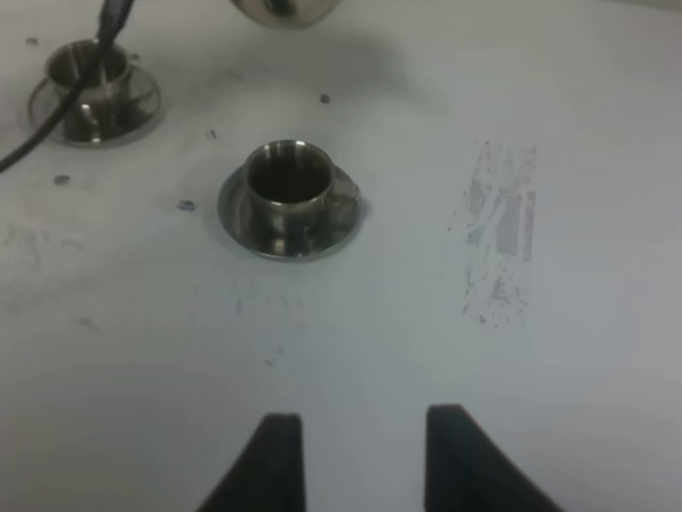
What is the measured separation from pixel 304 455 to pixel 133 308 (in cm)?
13.9

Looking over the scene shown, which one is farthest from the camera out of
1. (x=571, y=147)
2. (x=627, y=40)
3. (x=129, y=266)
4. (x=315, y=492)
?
(x=627, y=40)

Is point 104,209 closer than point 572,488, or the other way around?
point 572,488

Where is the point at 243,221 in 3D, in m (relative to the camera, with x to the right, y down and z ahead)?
(-0.064, -0.023, 0.456)

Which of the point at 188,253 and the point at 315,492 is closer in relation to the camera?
the point at 315,492

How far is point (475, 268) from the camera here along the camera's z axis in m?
0.454

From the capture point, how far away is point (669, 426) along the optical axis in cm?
38.9

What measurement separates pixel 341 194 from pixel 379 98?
0.399 feet

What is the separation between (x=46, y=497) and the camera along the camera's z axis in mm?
347

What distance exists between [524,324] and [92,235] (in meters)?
0.279

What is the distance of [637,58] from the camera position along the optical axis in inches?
23.95

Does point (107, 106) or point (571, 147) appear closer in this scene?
point (107, 106)

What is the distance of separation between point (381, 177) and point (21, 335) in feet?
0.839

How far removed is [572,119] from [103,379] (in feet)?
1.289

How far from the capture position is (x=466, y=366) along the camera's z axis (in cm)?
40.7

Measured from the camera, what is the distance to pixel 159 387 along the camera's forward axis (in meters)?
0.389

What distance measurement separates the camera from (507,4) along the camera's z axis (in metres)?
0.655

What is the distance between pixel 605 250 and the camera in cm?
46.9

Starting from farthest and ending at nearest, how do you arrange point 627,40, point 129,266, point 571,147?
point 627,40, point 571,147, point 129,266

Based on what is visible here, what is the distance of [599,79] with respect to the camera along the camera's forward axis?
58.8cm

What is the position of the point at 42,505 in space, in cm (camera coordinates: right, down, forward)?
(-14.7, 12.3, 34.5)

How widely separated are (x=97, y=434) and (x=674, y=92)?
1.653 ft

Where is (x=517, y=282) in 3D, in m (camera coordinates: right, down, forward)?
(0.112, 0.017, 0.448)
